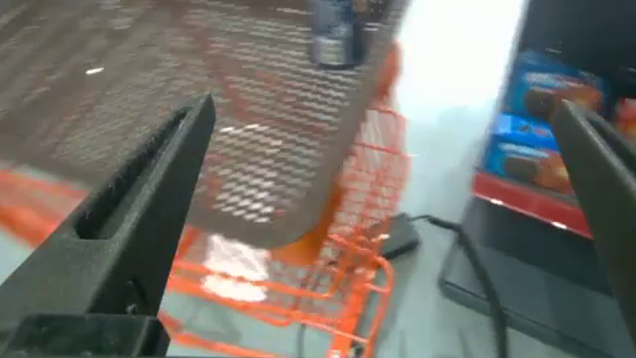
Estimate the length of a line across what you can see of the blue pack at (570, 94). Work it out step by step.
Physical size ≈ 13.4 cm
Opposite edges: (510, 79), (606, 103)
Apparent size = √((606 - 510)² + (103 - 79)²) = 99 px
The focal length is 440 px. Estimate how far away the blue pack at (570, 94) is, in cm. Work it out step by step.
Distance from the camera = focal length · physical size / apparent size = 440 · 13.4 / 99 = 59.6 cm
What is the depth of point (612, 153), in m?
0.099
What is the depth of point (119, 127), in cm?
44.1
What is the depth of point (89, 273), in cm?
7.1
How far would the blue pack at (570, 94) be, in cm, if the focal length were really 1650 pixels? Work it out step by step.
Distance from the camera = focal length · physical size / apparent size = 1650 · 13.4 / 99 = 223.3 cm
